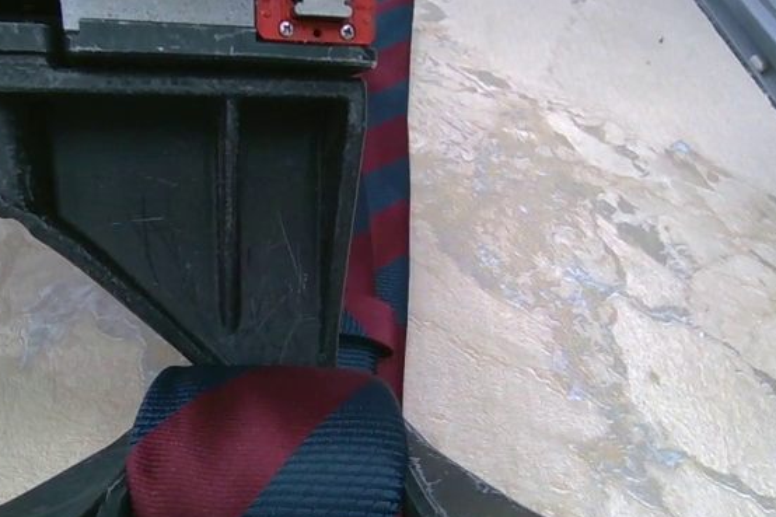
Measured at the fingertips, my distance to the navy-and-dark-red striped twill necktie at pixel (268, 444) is 2.1 in.
